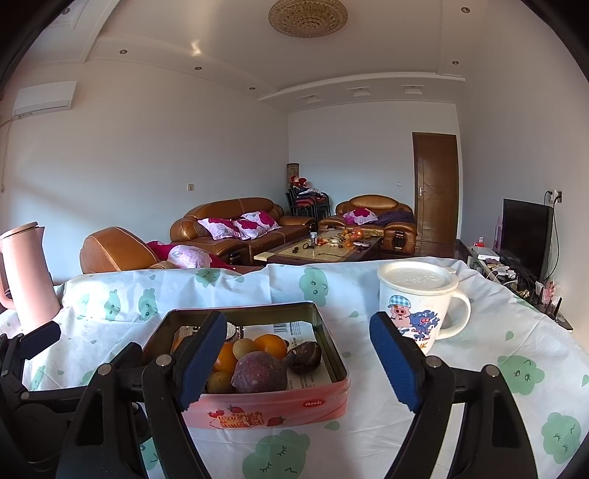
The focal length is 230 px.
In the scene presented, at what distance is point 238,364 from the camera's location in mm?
180

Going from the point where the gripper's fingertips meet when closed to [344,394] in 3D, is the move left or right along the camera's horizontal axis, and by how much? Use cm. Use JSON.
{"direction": "right", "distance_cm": 3.6}

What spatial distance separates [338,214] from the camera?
3871 millimetres

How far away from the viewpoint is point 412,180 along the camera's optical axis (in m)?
3.68

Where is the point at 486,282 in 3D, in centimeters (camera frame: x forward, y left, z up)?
(26.0, -29.7, -4.4)

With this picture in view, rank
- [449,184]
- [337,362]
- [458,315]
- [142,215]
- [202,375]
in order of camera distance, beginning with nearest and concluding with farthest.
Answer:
1. [202,375]
2. [337,362]
3. [458,315]
4. [142,215]
5. [449,184]

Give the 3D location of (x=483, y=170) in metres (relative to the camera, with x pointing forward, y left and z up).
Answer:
(2.215, -2.631, 1.183)

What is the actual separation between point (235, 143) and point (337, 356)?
374.5 cm

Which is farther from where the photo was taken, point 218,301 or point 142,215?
point 142,215

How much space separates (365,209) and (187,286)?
3.55 metres

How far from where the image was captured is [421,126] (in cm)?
330.1

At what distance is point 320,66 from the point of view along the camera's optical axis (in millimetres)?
2527

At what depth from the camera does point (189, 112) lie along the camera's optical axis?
2.40 m

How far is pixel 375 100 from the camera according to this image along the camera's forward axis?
347.7 centimetres

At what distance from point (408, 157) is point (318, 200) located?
1.95 meters

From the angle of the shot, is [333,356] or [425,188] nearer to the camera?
[333,356]

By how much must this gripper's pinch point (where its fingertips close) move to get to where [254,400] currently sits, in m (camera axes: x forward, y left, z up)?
(0.013, 0.033, -0.074)

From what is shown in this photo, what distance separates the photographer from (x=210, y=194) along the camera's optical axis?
117.15 inches

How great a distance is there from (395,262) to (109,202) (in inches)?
103.09

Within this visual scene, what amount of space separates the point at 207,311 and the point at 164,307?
0.11m

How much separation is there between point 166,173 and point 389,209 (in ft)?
11.28

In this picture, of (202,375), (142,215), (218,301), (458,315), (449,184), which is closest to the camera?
(202,375)

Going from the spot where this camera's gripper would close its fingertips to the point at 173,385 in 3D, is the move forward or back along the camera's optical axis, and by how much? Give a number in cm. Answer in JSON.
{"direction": "back", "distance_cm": 6.7}

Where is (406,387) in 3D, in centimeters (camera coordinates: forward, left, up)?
(6.9, -4.2, -5.2)

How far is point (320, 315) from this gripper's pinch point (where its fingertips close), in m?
0.13

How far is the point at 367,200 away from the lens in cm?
380.0

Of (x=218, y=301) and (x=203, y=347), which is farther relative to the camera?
(x=218, y=301)
